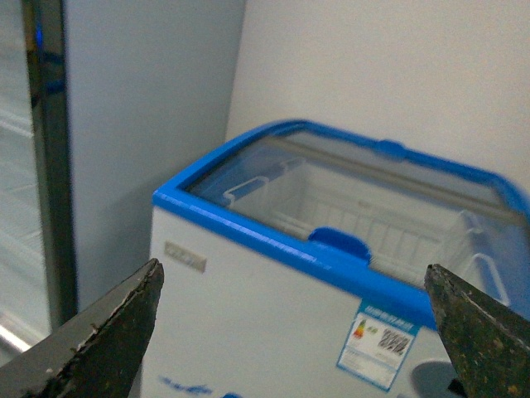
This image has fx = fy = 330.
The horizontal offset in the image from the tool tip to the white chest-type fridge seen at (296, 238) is 3.1 centimetres to the right.
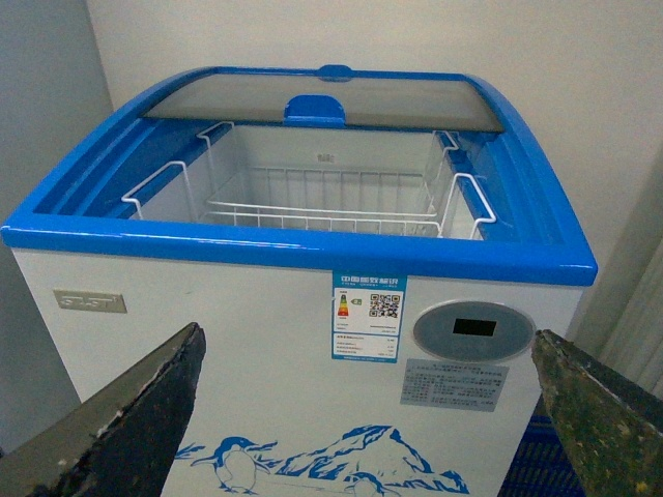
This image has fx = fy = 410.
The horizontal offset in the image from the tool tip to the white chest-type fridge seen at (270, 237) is 6.0 centimetres to the left.
